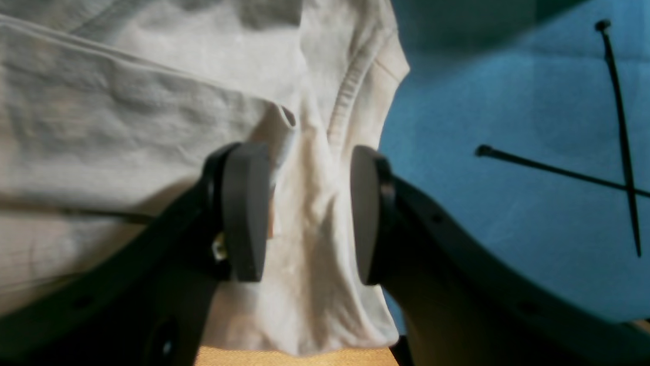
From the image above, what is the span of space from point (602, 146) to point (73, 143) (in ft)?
0.932

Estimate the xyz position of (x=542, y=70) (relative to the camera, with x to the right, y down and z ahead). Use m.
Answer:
(0.120, -0.063, 0.185)

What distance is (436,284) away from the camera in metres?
0.071

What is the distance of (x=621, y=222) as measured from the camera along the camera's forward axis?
0.218 meters

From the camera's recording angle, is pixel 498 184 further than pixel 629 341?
Yes

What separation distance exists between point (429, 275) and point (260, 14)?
5.02 inches

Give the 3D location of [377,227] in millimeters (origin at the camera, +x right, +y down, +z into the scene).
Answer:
(14, 12, 85)

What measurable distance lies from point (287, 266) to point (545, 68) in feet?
0.593

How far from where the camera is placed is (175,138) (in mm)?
136

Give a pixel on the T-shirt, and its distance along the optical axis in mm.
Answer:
(107, 121), 129 mm

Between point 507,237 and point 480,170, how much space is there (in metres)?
0.049

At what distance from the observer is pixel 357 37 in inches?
6.27

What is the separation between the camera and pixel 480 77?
180 mm

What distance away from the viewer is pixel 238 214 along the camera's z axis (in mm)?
84

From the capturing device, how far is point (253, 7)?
0.139 m

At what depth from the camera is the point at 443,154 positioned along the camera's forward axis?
0.613ft

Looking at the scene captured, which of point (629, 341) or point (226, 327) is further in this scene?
point (226, 327)
